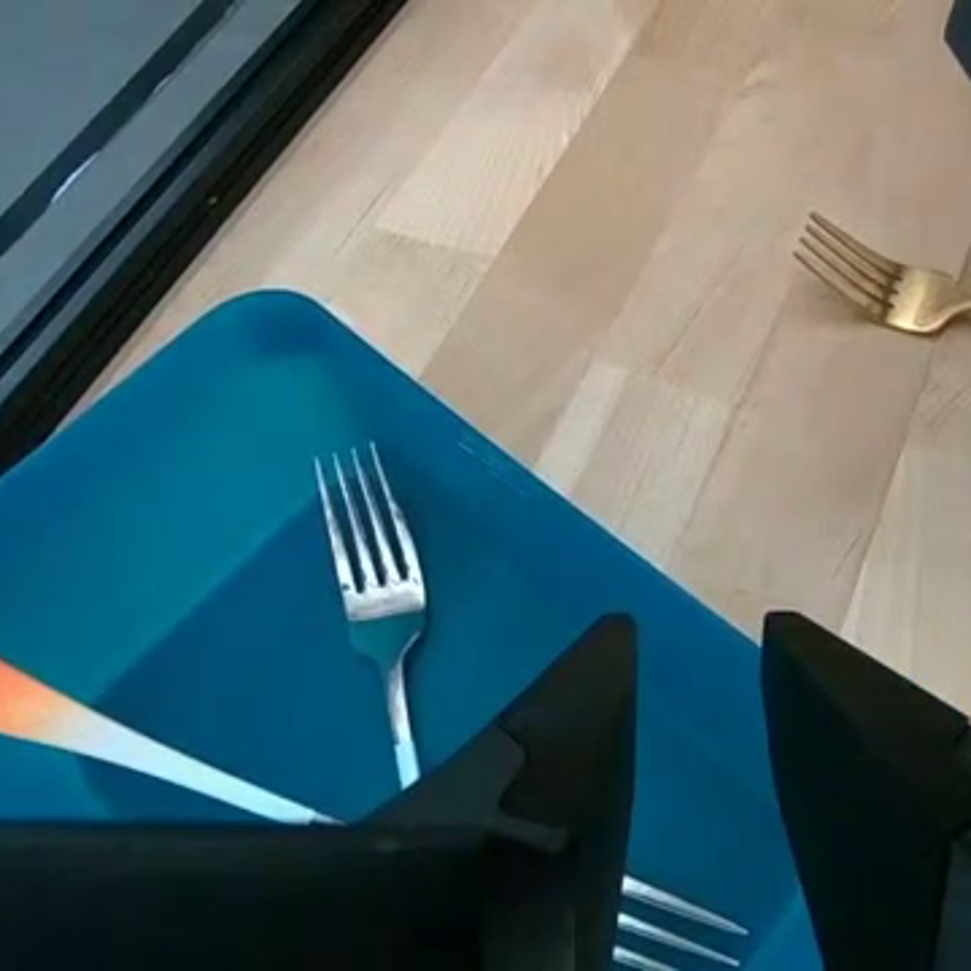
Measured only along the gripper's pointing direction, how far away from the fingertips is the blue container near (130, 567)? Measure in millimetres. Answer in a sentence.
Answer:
The along-axis distance from the fingertips to the blue container near (130, 567) works out to 101 millimeters.
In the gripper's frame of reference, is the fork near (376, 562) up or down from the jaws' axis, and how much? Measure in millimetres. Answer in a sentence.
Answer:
In the end effector's frame, the vertical correction needed to align with the fork near (376, 562) is 41 millimeters down.
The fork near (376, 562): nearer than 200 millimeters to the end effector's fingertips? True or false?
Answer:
true
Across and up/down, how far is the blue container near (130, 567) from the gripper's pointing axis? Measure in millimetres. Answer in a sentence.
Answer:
The alignment correction needed for the blue container near (130, 567) in the gripper's frame is 132 millimeters to the left and 36 millimeters down.
